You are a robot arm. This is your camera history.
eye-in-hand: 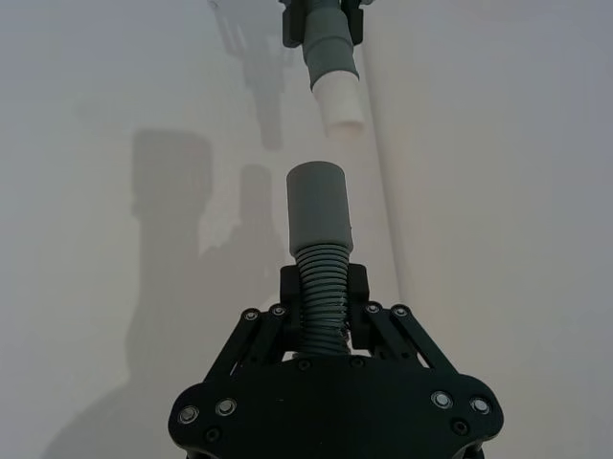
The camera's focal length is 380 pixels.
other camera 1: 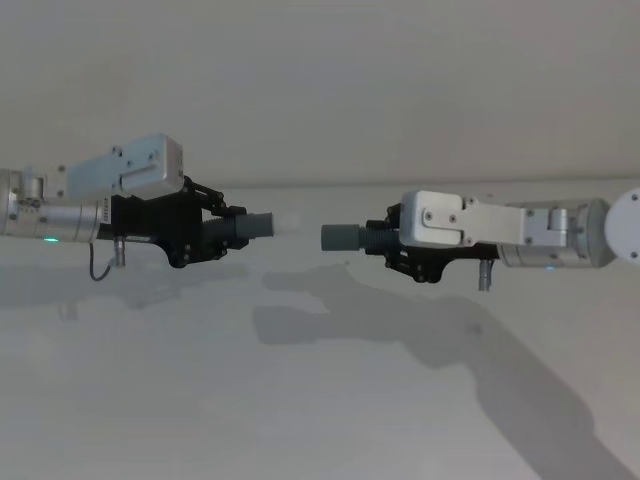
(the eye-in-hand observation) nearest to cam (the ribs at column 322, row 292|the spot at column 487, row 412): the spot at column 487, row 412
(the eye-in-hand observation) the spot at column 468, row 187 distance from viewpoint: 386 mm
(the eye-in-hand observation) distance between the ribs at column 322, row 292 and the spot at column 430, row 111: 326 mm
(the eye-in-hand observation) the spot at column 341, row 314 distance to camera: 158 mm
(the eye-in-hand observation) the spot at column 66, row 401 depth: 192 mm
